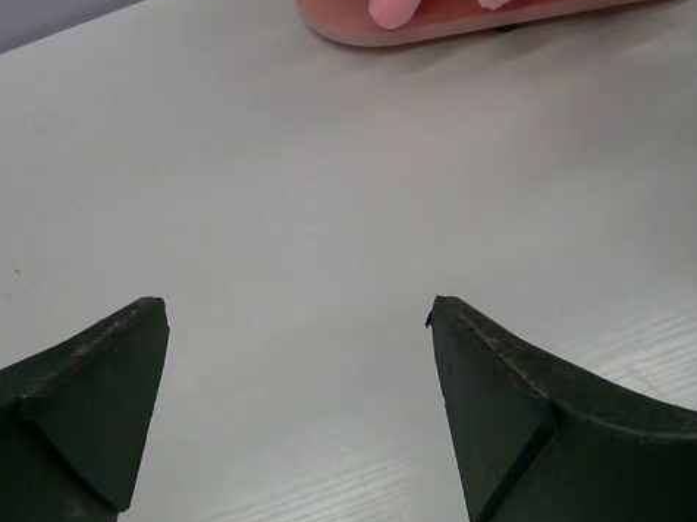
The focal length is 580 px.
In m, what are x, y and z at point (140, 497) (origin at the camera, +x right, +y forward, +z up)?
(-0.130, 0.354, -0.148)

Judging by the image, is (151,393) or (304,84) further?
(304,84)

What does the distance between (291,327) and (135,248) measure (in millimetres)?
147

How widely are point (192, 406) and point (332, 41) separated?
34.8 cm

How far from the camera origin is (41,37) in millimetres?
603

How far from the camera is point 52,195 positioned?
1.580ft

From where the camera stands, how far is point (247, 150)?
478 millimetres

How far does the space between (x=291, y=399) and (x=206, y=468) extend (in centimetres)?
6.7

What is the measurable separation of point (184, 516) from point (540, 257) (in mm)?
285

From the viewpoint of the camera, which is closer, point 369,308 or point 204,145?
point 369,308

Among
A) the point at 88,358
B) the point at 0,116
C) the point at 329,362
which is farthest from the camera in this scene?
the point at 0,116

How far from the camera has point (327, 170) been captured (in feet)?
1.500

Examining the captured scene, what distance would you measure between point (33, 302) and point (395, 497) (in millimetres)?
305

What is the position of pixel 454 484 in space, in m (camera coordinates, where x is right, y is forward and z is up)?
(0.061, 0.338, -0.129)

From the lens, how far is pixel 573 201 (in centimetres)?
41.6

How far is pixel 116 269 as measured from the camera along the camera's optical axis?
437mm

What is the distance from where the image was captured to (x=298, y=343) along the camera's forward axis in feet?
1.281

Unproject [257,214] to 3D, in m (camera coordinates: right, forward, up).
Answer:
(-0.071, 0.445, 0.036)

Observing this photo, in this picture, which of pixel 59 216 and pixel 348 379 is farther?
pixel 59 216

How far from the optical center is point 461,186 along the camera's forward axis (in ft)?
1.423

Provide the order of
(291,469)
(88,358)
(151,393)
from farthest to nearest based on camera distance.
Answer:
1. (291,469)
2. (151,393)
3. (88,358)

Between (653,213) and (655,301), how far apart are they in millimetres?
67

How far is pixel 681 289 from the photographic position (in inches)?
14.80
